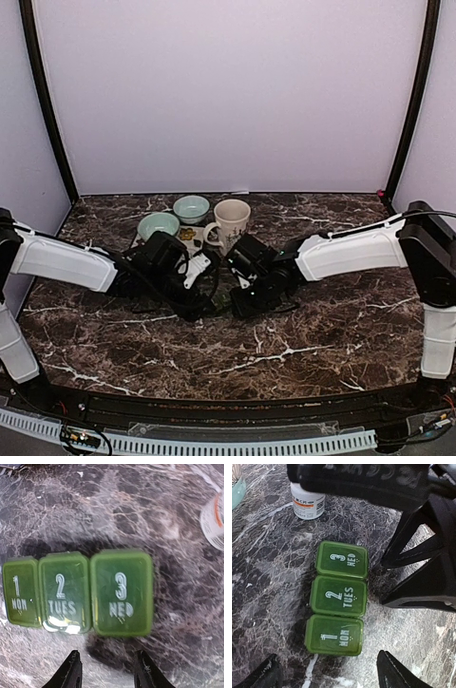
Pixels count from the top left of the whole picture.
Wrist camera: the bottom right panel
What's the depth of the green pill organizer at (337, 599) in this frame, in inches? Its depth is about 4.5 in.
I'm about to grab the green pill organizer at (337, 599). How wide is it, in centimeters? I'd estimate 2.7 cm.
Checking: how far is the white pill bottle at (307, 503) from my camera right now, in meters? 0.133 m or so.
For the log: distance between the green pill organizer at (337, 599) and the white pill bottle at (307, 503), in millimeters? Straight line: 88 mm.
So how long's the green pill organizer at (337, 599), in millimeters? Around 42 mm long.
